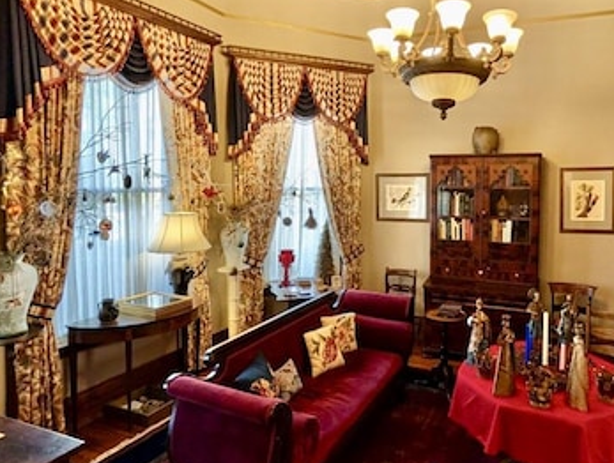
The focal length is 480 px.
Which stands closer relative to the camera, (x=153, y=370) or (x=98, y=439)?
(x=98, y=439)

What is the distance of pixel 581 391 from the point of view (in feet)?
7.83

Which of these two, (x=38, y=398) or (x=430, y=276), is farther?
(x=430, y=276)

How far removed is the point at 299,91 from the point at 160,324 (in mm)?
2636

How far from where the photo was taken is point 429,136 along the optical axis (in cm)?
514

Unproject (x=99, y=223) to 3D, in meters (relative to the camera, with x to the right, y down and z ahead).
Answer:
(-1.49, -0.08, 3.90)

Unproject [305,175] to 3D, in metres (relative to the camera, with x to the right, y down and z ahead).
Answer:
(0.03, -0.63, 5.32)

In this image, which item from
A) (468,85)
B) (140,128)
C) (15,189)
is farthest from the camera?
(140,128)

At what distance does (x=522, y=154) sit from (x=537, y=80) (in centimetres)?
82

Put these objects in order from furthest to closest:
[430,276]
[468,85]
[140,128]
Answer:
[430,276]
[140,128]
[468,85]

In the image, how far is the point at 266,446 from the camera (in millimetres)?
2432

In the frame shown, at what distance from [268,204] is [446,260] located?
1948 mm

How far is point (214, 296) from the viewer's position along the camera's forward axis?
16.0ft

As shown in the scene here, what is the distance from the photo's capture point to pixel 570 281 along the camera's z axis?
449 centimetres

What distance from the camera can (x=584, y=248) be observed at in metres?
4.39

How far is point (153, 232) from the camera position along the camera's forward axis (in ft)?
13.7

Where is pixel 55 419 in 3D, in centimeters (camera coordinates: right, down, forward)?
(-155, 119, 346)

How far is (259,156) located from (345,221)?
1.18 m

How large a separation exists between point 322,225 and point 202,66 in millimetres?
2069

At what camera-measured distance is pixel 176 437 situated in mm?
2763

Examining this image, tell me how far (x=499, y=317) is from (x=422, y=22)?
323cm

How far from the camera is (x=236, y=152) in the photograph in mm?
4690

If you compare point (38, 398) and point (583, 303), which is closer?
point (38, 398)
